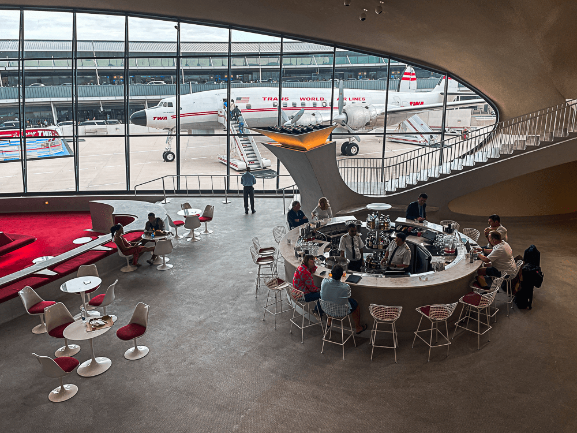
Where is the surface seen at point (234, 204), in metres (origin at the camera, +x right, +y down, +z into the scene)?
(-1.78, -0.41, 14.52)

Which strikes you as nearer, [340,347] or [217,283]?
[340,347]

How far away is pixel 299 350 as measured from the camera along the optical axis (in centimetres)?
657

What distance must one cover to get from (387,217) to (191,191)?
8771 millimetres

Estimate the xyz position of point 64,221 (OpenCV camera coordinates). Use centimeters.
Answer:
(-699, 15, 1373)

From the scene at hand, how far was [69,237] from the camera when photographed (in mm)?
12156

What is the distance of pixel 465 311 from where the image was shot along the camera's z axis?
7.23 meters

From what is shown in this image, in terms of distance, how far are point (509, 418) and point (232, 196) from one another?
11.7 meters

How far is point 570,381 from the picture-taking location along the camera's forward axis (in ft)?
18.7

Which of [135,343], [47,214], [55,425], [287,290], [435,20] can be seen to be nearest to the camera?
[55,425]

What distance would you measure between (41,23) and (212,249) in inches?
409

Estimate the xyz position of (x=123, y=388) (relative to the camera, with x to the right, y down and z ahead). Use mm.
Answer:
(-2167, 2258, 5777)

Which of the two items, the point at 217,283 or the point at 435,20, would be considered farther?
the point at 435,20

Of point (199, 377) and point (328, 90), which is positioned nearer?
point (199, 377)

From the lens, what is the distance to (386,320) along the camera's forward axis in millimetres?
6195

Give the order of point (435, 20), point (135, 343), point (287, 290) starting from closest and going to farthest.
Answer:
point (135, 343)
point (287, 290)
point (435, 20)

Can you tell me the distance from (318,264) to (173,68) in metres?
10.7

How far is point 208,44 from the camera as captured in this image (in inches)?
591

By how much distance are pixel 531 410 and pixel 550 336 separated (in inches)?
75.6

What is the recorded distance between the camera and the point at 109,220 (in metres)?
12.2

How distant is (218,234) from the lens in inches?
462

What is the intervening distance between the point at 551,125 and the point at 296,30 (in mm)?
7880

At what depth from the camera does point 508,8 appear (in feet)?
29.6
